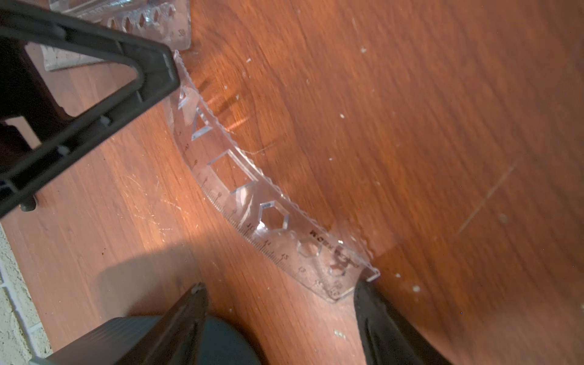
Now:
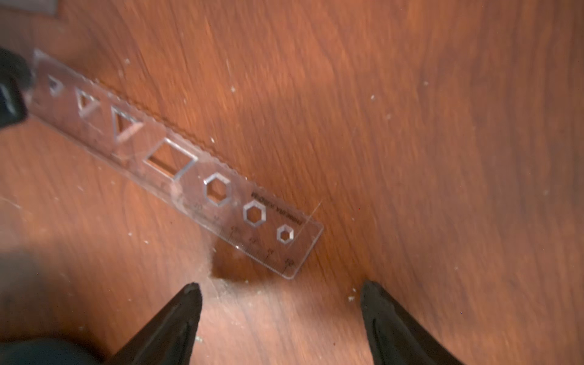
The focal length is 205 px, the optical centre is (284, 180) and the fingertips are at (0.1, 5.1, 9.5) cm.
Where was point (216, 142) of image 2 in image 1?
[346, 117]
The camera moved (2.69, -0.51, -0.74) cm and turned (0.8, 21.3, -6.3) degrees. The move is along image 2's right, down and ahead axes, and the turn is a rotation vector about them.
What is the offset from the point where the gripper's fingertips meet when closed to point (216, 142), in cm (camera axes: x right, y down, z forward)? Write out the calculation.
Match in image 1: (346, 117)
Lens distortion: small
Corrected for the turn = (346, 117) rotated by (-0.8, -21.3, 6.3) degrees = (274, 126)
Parallax in x = 274 − 216 = 58 px
Pixels from centre = 274 − 284 = -10 px
Depth = (focal length × move right − pixels from centre × move ahead) / parallax = (205 × 2.69 − (-10) × (-0.74)) / 58 = (551.45 − 7.4) / 58 = 544.05 / 58 = 9.4 cm
Right of the camera = (x − centre x) × depth / focal length = (216 − 284) × 9.4 / 205 = -3.1 cm
Down from the camera = (y − centre y) × depth / focal length = (142 − 180) × 9.4 / 205 = -1.7 cm
Offset = (right, down, depth) − fingertips = (-3.1, -1.7, 9.4) − (0.1, 5.1, 9.5) = (-3.2, -6.8, -0.1) cm
Between the fingers? no
